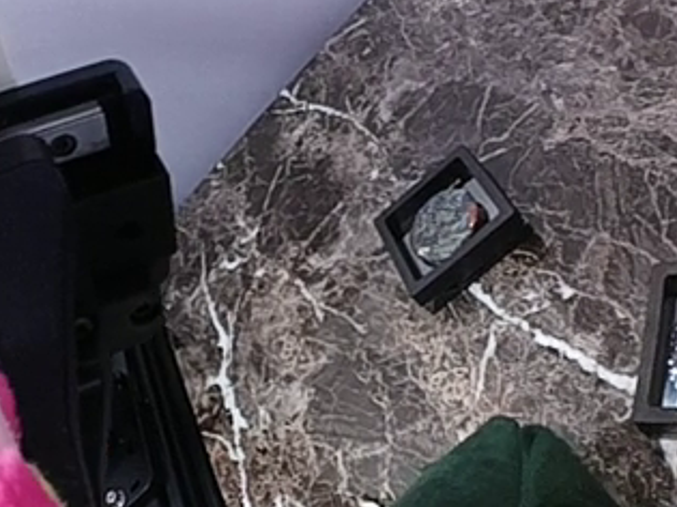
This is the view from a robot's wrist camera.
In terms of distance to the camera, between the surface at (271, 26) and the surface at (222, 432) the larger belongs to the surface at (271, 26).
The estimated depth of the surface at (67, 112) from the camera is 0.142 m.
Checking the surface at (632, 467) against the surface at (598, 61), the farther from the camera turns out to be the surface at (598, 61).
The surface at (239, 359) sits 0.471 m from the camera.
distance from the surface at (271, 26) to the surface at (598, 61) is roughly 0.318 m
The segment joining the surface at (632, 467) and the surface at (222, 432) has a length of 0.259 m.
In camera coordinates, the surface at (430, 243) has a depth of 0.392 m.
